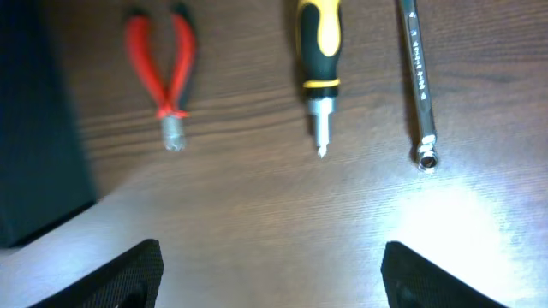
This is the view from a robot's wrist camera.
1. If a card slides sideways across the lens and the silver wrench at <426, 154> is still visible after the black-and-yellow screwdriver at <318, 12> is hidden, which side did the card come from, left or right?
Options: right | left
left
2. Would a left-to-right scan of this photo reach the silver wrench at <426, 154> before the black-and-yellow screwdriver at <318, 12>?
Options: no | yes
no
